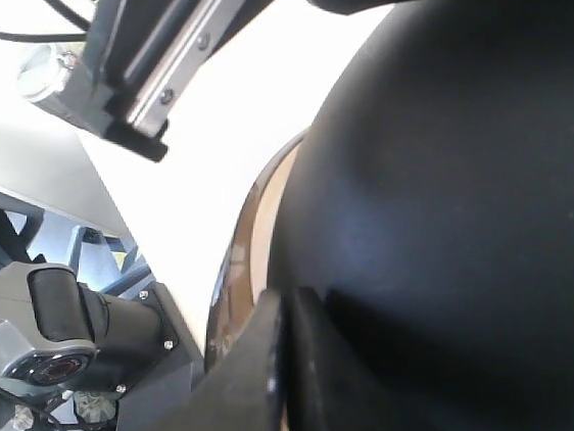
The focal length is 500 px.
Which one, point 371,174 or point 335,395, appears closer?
point 335,395

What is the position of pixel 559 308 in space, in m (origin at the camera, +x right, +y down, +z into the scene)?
(0.043, 0.015, 0.081)

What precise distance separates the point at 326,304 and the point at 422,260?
30mm

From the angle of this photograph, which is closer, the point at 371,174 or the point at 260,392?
the point at 260,392

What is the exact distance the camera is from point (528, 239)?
84 millimetres

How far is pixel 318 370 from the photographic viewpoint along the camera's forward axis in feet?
0.271

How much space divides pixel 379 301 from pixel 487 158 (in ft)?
0.117

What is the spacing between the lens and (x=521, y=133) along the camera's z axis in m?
0.087

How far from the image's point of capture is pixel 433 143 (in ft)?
0.324

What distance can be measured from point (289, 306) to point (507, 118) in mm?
57

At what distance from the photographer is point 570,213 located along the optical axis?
0.081 metres

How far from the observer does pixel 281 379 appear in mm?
85

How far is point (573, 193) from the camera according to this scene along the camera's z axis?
0.265ft

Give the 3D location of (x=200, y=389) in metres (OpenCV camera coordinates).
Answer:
(-0.013, 0.026, 0.077)

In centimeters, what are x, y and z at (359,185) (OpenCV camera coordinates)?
(1.6, -0.7, 11.1)

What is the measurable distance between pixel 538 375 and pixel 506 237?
0.075 feet

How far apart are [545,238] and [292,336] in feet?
0.157

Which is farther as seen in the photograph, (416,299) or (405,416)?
(416,299)

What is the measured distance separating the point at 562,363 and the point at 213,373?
5.6cm

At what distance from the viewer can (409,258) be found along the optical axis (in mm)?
98

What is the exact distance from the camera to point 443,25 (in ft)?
0.337
